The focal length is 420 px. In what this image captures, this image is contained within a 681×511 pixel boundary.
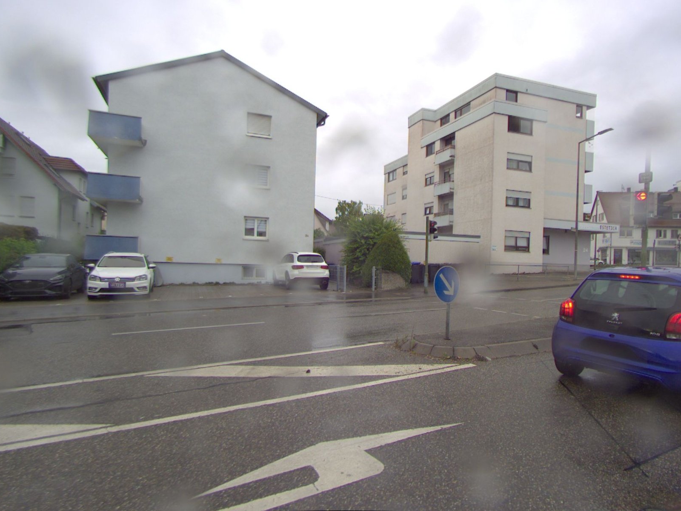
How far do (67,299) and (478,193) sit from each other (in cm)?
2843

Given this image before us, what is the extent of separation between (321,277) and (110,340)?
8.53m

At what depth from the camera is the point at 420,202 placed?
4135 cm

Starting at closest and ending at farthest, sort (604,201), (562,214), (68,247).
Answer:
1. (68,247)
2. (562,214)
3. (604,201)

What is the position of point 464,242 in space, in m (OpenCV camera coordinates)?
(6.85, -0.69, 23.11)

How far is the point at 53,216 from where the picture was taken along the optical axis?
108 ft

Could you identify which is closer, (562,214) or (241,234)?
(241,234)

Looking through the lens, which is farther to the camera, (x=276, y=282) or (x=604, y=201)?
(x=604, y=201)

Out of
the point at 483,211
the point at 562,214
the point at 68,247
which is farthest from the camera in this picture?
the point at 562,214

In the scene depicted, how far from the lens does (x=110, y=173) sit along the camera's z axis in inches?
745

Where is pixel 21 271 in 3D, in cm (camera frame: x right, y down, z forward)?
(-933, 44, 1240)

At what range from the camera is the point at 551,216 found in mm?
34000

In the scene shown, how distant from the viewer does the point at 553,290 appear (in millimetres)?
5293

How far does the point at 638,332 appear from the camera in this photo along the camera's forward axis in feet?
14.6

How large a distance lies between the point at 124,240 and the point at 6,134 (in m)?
20.9

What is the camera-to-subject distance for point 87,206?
42.4m

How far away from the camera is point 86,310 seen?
1057 centimetres

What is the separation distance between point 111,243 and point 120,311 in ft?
23.9

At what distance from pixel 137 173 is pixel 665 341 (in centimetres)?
2122

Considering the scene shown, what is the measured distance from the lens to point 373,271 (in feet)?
60.9

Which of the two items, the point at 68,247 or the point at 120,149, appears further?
the point at 68,247

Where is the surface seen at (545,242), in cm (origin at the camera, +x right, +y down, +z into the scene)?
(1760, -104, 3575)

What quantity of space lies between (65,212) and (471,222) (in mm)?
33564
